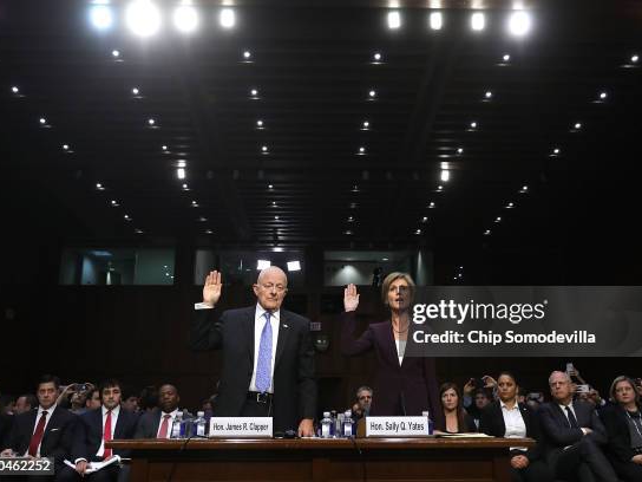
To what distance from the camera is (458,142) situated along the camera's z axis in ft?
33.6

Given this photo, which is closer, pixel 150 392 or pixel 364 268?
pixel 150 392

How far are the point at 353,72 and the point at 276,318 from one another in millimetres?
5887

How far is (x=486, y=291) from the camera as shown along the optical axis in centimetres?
1305

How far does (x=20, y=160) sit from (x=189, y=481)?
32.7 ft

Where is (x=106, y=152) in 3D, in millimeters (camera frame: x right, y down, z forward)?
(-3466, -1424, 10774)

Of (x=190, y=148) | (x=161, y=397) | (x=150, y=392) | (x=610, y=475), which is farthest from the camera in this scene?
(x=190, y=148)

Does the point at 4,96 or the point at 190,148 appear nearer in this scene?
the point at 4,96

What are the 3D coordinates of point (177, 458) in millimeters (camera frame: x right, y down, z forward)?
(-485, 736, 2246)

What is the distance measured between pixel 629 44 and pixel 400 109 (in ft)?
9.81

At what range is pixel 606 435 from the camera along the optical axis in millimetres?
4606

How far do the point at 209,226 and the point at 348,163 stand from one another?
13.4 ft

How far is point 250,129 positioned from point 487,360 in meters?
7.11

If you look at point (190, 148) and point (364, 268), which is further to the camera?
point (364, 268)

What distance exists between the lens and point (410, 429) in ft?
8.06

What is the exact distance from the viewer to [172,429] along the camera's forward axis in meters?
2.60

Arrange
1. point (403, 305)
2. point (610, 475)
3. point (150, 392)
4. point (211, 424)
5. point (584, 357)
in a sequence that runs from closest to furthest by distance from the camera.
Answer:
1. point (211, 424)
2. point (403, 305)
3. point (610, 475)
4. point (150, 392)
5. point (584, 357)

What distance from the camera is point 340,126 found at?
9816 mm

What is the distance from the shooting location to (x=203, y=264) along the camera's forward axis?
1413 centimetres

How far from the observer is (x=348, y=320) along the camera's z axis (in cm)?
313

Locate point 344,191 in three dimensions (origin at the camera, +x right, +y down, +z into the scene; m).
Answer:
(0.43, -0.90, 12.19)

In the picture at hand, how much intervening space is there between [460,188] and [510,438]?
9926mm

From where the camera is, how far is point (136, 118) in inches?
375
